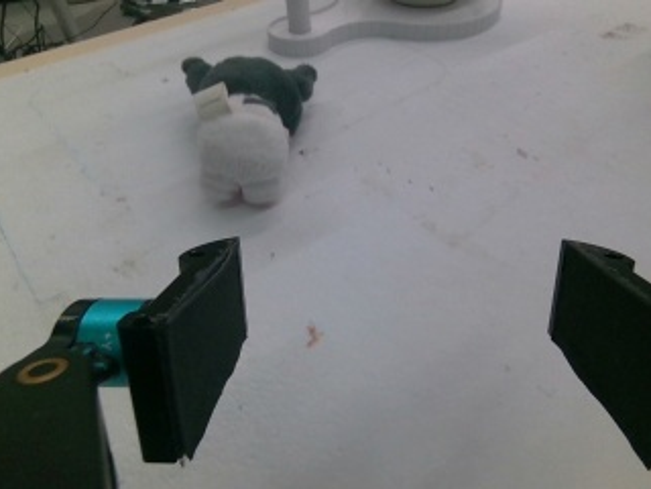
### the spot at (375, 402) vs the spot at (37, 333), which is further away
the spot at (37, 333)

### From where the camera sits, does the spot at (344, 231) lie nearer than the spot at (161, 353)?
no

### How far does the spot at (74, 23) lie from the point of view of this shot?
162.0 centimetres

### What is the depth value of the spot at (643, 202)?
24.9 centimetres

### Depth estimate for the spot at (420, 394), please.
18.1 centimetres

